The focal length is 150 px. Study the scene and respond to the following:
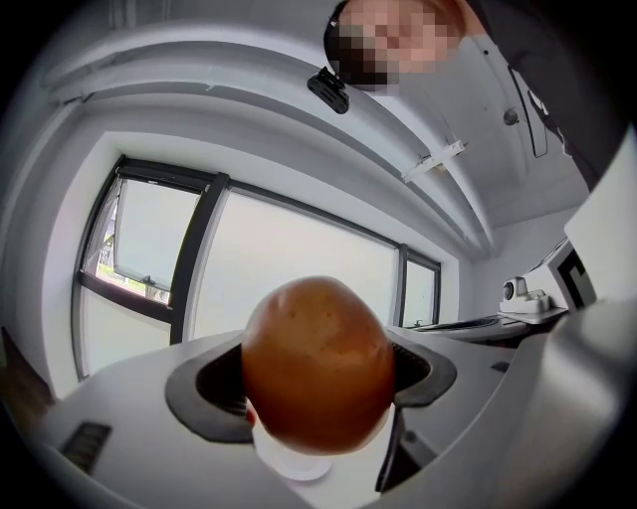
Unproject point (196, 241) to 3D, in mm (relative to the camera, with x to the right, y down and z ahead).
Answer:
(-657, -76, 676)

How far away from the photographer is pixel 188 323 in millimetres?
627

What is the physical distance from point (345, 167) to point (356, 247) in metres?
0.65

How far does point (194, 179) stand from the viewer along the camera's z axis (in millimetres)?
712

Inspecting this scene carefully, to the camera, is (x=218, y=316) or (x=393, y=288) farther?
(x=393, y=288)

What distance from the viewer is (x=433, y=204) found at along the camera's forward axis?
3.484ft

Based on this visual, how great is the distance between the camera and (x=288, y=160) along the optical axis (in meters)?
0.70

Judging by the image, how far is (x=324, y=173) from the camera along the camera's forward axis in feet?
2.58

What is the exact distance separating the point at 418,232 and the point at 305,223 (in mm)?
943

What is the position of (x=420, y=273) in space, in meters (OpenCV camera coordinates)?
(1.196, 0.221, 1.568)

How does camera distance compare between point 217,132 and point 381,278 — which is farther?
point 381,278

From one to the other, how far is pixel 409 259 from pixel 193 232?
6.015 feet

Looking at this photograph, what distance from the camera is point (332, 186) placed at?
2.611ft

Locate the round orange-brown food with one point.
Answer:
[317, 363]

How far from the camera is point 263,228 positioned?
3.097 ft

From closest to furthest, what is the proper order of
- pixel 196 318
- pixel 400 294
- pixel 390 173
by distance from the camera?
pixel 196 318 → pixel 390 173 → pixel 400 294

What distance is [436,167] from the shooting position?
2.533 feet

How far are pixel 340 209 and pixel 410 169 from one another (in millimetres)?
526
